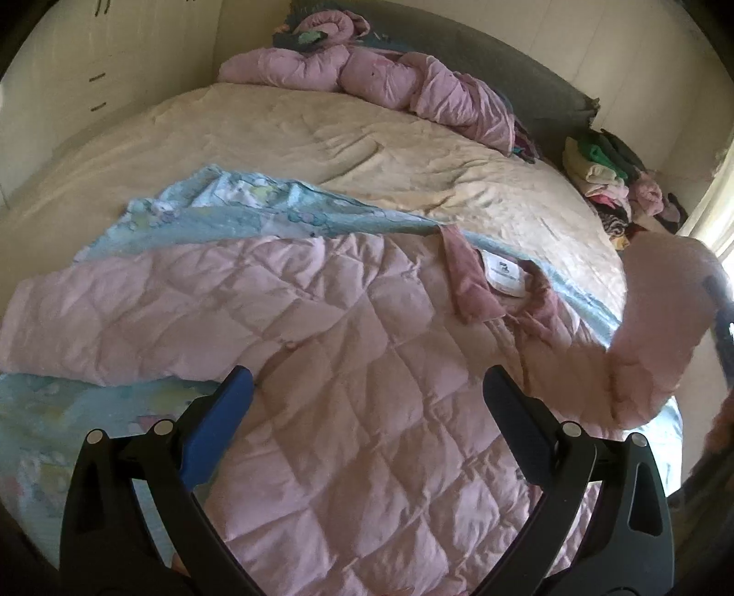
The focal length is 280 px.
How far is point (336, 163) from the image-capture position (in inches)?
22.08

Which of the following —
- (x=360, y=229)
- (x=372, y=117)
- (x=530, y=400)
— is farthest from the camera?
(x=372, y=117)

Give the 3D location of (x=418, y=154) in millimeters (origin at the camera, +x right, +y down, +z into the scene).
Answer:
(146, -388, 722)

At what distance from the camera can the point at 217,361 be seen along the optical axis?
0.673 feet

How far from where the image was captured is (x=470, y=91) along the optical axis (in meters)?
0.904

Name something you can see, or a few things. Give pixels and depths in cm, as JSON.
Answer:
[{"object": "light-blue patterned sheet", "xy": [239, 206], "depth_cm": 36.3}, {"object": "bundled pink duvet", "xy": [367, 74], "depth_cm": 92.1}, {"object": "pink quilted jacket", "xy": [349, 349], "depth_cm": 26.4}, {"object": "cream bedcover", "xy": [321, 138], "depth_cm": 64.6}]

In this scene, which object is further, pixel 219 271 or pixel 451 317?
pixel 451 317

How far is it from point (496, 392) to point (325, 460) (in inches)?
6.24

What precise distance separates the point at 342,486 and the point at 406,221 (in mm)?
359

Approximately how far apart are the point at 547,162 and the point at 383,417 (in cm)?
179.9

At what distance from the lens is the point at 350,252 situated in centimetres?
33.9

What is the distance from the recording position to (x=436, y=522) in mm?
171

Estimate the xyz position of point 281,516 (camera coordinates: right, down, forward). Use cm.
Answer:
(-6.2, 16.4, 15.0)

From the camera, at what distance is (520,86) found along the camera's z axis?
1.211 metres

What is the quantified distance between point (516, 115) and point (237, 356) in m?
1.926

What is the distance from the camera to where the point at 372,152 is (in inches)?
25.28

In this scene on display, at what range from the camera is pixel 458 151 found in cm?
84.1

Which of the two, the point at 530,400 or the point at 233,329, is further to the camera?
the point at 233,329
